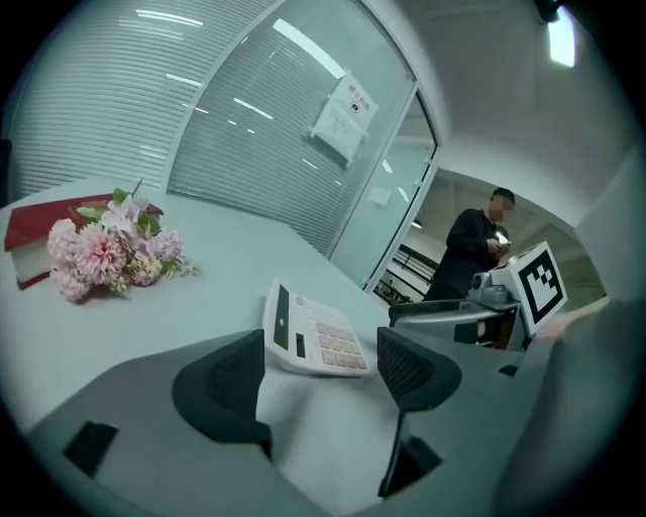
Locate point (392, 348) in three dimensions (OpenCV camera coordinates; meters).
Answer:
(0.036, 0.046, 0.067)

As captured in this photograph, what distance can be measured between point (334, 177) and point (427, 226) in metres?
2.585

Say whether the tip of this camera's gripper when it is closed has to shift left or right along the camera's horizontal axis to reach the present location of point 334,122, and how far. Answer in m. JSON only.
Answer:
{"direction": "right", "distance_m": 0.060}

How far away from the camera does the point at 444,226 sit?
7.634ft

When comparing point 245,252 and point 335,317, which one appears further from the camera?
point 245,252

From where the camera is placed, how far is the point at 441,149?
4.968 ft

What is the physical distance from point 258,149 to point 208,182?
10.89 inches

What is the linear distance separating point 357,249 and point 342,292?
1479 mm

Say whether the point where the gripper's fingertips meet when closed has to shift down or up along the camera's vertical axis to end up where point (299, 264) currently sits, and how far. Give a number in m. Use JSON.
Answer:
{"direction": "up", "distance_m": 0.038}

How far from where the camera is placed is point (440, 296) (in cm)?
97.2

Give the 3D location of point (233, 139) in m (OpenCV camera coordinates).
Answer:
(-0.391, -0.524, 0.513)

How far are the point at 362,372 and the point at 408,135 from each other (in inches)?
81.96

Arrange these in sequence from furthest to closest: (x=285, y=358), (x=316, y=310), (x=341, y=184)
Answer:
1. (x=341, y=184)
2. (x=316, y=310)
3. (x=285, y=358)

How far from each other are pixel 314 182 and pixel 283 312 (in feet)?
2.828

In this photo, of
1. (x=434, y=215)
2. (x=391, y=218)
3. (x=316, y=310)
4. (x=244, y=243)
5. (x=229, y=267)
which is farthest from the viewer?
(x=434, y=215)

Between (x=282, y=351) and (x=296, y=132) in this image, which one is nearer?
(x=282, y=351)

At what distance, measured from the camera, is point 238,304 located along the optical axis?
0.659 feet

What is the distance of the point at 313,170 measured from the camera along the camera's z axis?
0.812 metres

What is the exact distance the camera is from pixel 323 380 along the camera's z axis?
0.498ft

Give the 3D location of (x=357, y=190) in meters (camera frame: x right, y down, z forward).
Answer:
(0.268, -0.522, 1.090)

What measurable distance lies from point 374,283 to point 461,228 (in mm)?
1313

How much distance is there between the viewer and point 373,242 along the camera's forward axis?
186.7 cm

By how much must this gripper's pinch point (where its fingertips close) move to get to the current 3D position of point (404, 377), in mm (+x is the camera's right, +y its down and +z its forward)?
(31, 3, -54)

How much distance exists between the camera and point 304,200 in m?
0.885

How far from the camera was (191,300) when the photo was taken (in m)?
0.161

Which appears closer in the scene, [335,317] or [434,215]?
[335,317]

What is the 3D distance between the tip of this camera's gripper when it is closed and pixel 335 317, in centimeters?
14.2
